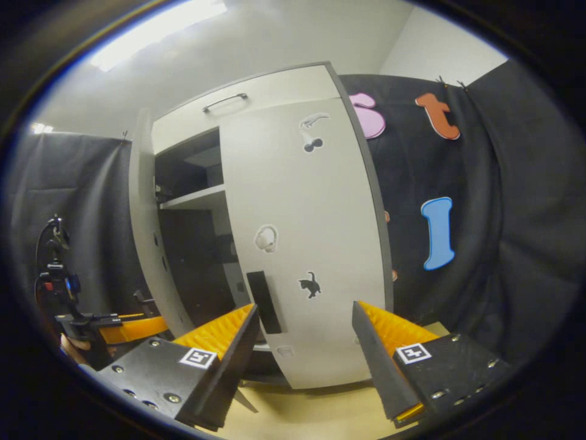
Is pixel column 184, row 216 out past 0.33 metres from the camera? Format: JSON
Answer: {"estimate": true}
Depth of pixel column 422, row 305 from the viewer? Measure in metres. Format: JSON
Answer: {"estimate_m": 0.614}
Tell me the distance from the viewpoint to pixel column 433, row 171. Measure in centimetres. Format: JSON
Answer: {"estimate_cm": 58.0}
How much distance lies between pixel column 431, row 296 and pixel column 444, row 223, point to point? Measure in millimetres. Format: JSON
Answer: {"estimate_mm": 342}
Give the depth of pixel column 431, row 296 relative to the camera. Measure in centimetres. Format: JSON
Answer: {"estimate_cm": 60.4}
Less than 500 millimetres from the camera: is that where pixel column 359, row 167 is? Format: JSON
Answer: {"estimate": true}
